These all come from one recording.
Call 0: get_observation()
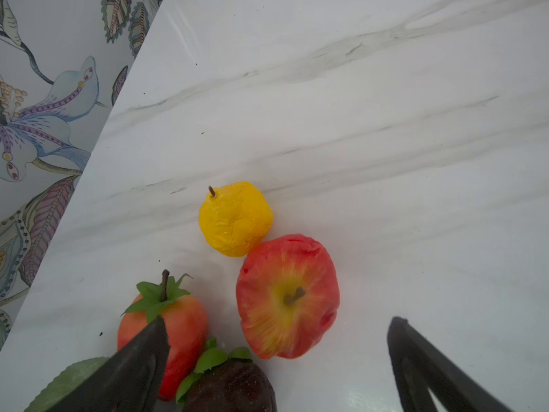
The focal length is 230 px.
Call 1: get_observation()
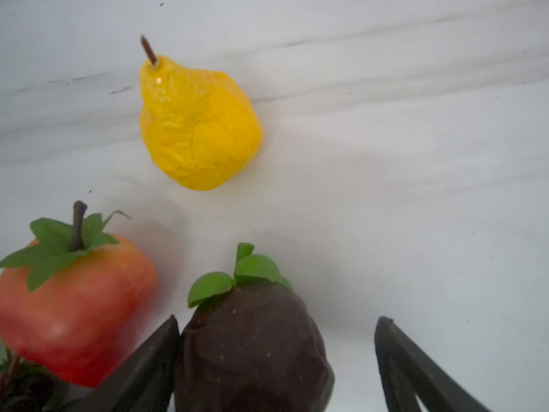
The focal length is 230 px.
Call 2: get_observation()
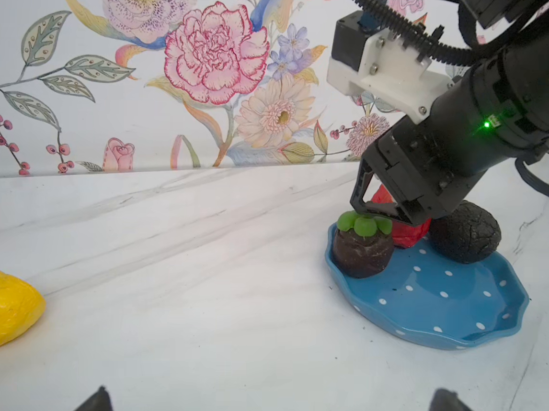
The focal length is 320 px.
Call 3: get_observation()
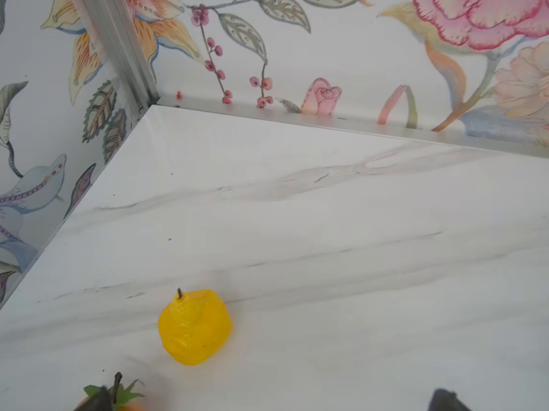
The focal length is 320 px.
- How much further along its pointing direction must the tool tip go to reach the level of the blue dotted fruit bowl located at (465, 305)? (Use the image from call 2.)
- The along-axis distance from the fingertips to the blue dotted fruit bowl located at (465, 305) works out to 7.1 inches.
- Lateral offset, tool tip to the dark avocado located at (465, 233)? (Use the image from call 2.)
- Measured left/right from the fingertips, the dark avocado located at (465, 233) sits 7.7 inches right.
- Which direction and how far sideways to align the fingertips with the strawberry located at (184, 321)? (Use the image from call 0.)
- Compared with the fingertips, the strawberry located at (184, 321) sits off to the side by 2.5 inches left.
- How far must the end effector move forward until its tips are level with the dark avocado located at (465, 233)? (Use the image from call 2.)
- Looking down the gripper's axis, the fingertips are behind the dark avocado located at (465, 233) by 8.9 inches.
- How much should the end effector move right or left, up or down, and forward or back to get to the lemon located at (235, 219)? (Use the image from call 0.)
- In gripper coordinates, the offset from the fingertips to the lemon located at (235, 219) is 1.2 inches left, 0.2 inches up and 3.0 inches forward.
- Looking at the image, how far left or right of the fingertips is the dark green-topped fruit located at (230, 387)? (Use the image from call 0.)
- The left/right gap between the gripper fingers and the dark green-topped fruit located at (230, 387) measures 1.1 inches left.
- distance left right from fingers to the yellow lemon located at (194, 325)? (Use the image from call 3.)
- The left/right gap between the gripper fingers and the yellow lemon located at (194, 325) measures 2.2 inches left.
